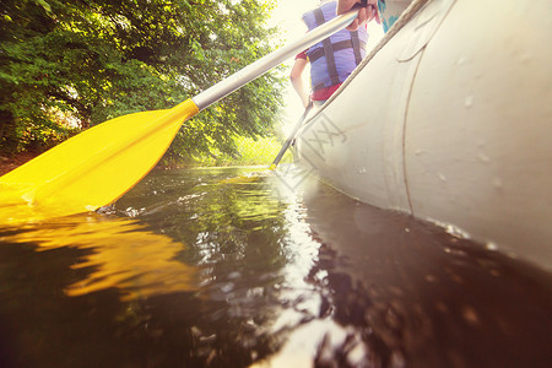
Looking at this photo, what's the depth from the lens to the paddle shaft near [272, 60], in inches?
Close to 29.5 inches.
